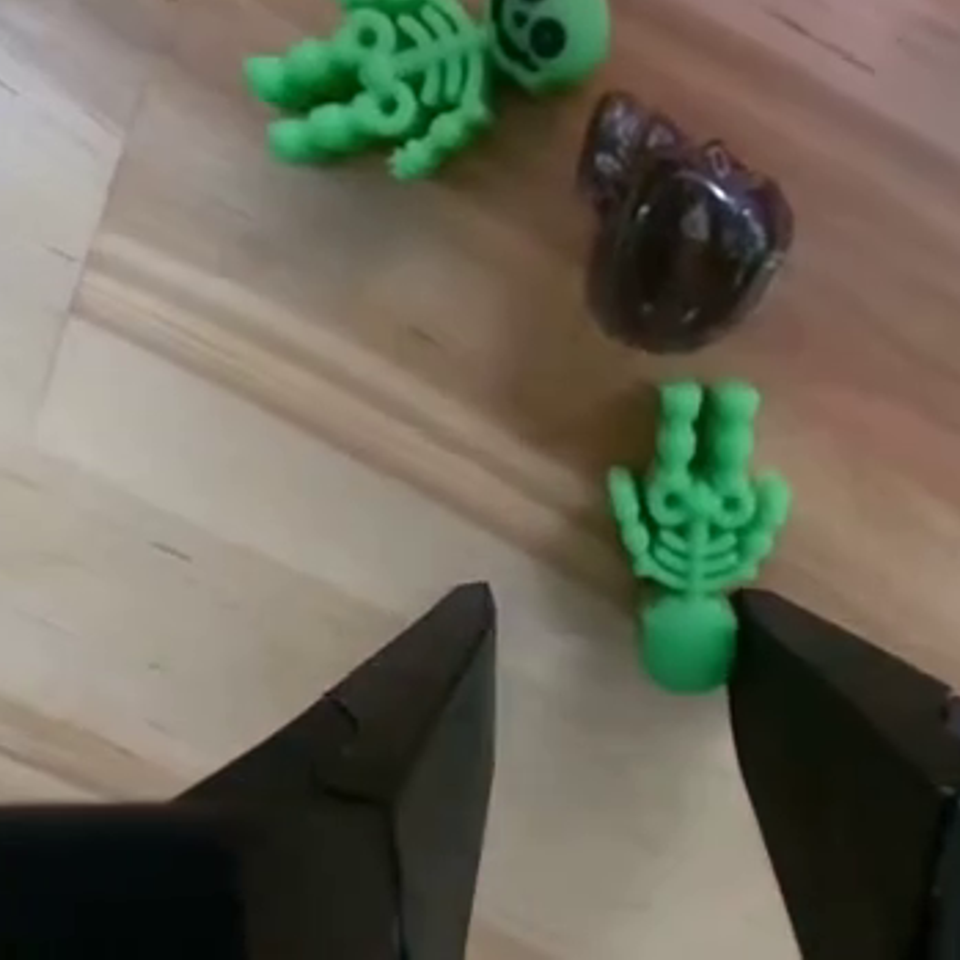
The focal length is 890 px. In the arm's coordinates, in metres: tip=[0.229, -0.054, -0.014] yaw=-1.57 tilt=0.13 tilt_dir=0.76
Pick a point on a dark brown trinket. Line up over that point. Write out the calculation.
Dark brown trinket: at (686, 240)
Going straight down, the gripper lands at: (625, 616)
Error right in the picture ≈ 0.003 m
Error up in the picture ≈ 0.045 m
Picture right, in the arm's axes = (cos(yaw), sin(yaw)) = (cos(-1.57), sin(-1.57)) = (0.001, -1.000)
Picture up, in the arm's axes = (-sin(yaw), cos(yaw)) = (1.000, 0.001)
Move = error right × picture right + error up × picture up = 0.003 × (0.001, -1.000) + 0.045 × (1.000, 0.001) = (0.045, -0.003) m
Goal = tip + move = (0.229, -0.054) + (0.045, -0.003) = (0.274, -0.057) m
Length of the move = √(0.045² + (-0.003)²) = 0.045 m
Lined up before moving (within 0.02 m)? 0.045 ≥ 0.02, so no
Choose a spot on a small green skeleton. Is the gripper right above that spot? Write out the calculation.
Small green skeleton: at (694, 526)
Going straight down, the gripper lands at: (625, 616)
Error right in the picture ≈ 0.006 m
Error up in the picture ≈ 0.016 m
Picture right, in the arm's axes = (cos(yaw), sin(yaw)) = (cos(-1.57), sin(-1.57)) = (0.001, -1.000)
Picture up, in the arm's axes = (-sin(yaw), cos(yaw)) = (1.000, 0.001)
Move = error right × picture right + error up × picture up = 0.006 × (0.001, -1.000) + 0.016 × (1.000, 0.001) = (0.016, -0.006) m
Goal = tip + move = (0.229, -0.054) + (0.016, -0.006) = (0.245, -0.060) m
Length of the move = √(0.016² + (-0.006)²) = 0.017 m
Lined up (within 0.02 m)? 0.017 < 0.02, so yes
